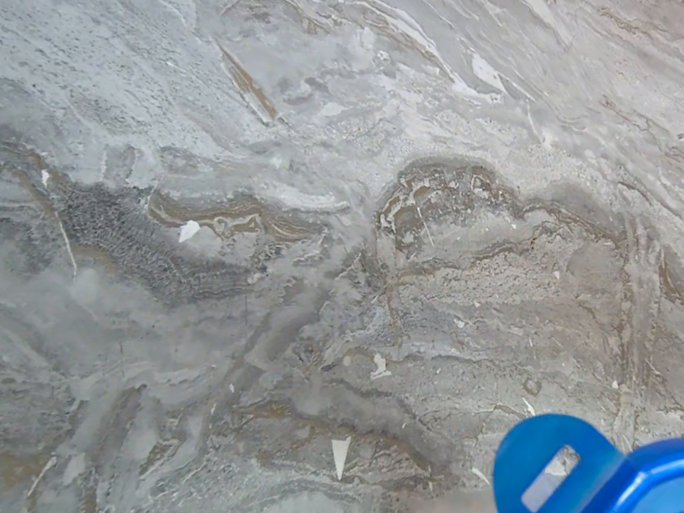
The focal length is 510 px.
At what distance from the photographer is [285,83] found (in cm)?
33.9

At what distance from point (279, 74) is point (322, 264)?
0.117 metres

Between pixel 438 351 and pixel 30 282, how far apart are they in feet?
0.642

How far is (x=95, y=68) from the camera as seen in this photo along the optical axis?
30.9 cm

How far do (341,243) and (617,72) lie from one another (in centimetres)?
34.0

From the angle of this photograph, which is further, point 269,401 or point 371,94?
point 371,94

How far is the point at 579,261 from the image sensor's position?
359 mm

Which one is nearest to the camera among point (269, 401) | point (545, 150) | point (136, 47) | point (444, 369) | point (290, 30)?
point (269, 401)

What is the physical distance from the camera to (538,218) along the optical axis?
36.1 cm

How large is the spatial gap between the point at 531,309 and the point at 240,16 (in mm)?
251

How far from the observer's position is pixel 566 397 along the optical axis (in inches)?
12.33

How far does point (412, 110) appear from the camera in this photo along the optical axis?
0.362 meters

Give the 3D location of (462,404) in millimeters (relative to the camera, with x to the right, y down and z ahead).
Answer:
(71, 83, 292)

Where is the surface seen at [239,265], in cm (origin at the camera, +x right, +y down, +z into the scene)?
(-5.0, 0.6, 28.9)

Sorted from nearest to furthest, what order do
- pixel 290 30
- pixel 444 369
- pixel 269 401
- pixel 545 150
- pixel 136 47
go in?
pixel 269 401 < pixel 444 369 < pixel 136 47 < pixel 290 30 < pixel 545 150

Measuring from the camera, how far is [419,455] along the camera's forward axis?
0.275 meters

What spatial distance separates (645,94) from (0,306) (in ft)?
1.671

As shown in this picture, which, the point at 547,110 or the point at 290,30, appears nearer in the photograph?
the point at 290,30

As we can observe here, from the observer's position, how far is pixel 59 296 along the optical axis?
263mm

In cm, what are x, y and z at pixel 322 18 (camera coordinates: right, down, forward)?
(-0.8, -14.7, 36.7)

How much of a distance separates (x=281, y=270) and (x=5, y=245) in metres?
0.114

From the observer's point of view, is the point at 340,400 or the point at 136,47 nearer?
the point at 340,400

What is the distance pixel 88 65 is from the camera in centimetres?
30.8
